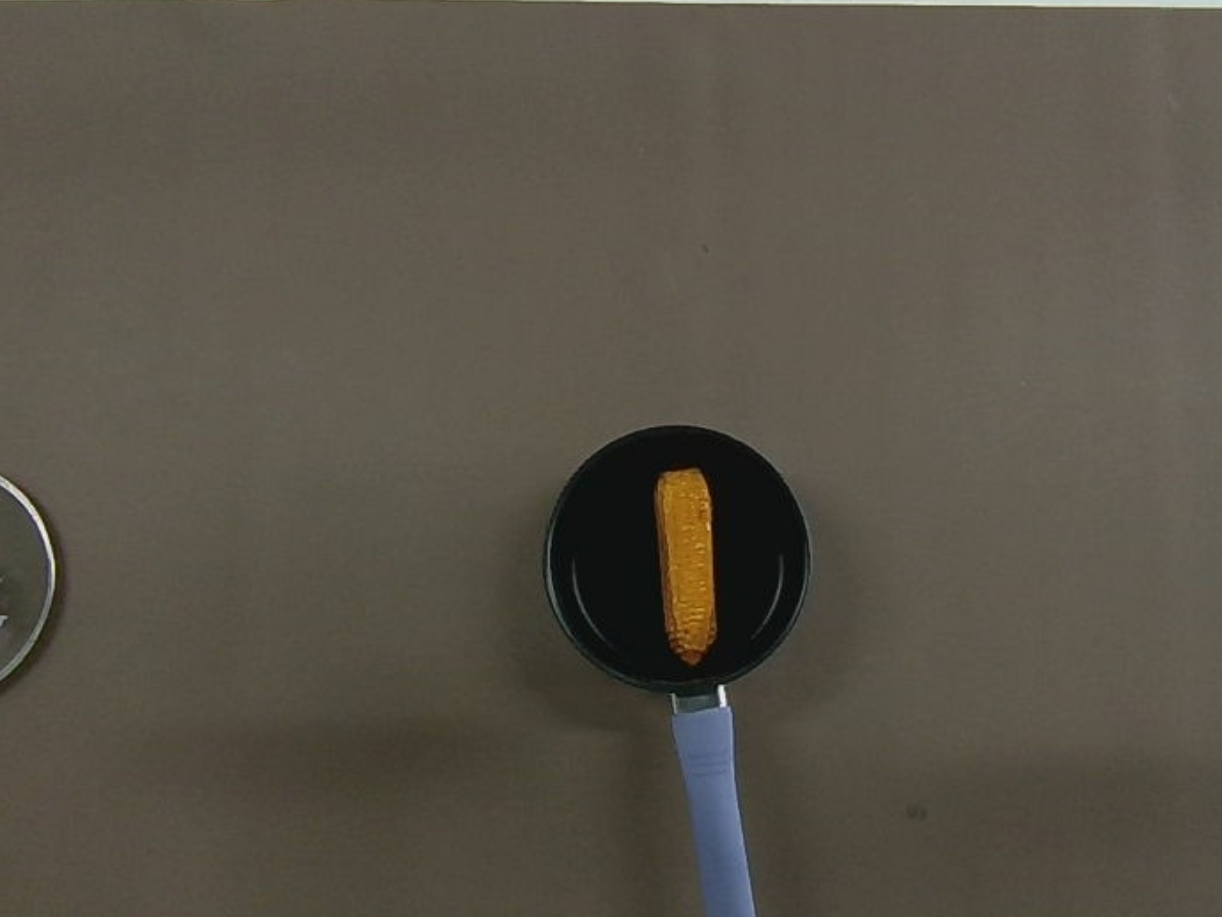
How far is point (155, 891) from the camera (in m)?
0.823
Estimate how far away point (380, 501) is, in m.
0.880
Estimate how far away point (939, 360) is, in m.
0.892
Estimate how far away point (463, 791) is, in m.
0.849
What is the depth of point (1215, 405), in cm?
89.1
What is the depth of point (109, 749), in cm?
84.4
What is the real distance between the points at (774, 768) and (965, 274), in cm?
38.6
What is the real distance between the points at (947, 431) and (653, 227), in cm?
26.4
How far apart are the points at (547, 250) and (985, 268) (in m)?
0.325
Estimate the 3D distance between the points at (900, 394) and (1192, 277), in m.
0.236
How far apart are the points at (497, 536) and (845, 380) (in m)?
0.277
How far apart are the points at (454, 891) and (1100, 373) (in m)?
0.592
